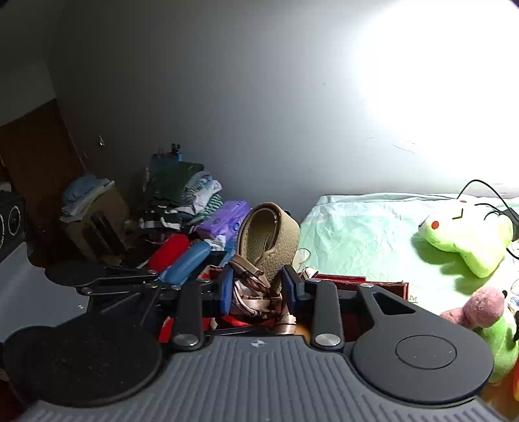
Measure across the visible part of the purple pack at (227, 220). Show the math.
Actual span: about 16.6 cm
Edge pixels: (208, 238), (247, 203)
Span in pixels = sqrt((247 - 208)^2 + (238 - 203)^2) = 52 px
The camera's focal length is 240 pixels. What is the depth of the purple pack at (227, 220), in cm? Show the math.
Distance from the camera = focal length * actual span / span in pixels = 240 * 16.6 / 52 = 76.6 cm
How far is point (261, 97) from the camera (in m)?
0.68
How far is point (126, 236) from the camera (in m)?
0.99
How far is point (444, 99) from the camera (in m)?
0.40
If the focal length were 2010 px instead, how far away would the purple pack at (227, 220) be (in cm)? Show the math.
Distance from the camera = focal length * actual span / span in pixels = 2010 * 16.6 / 52 = 641.7 cm
